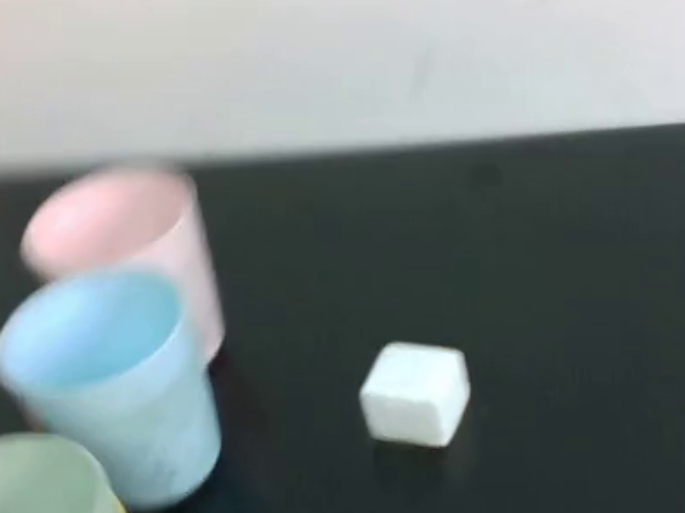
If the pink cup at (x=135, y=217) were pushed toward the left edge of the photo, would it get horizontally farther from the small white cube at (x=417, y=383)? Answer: Yes
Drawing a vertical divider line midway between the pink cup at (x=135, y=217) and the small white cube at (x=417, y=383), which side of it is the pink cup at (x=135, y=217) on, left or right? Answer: Left
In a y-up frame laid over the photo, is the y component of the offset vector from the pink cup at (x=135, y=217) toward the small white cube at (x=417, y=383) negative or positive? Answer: Negative
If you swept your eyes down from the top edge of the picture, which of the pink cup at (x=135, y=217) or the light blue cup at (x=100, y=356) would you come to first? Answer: The pink cup
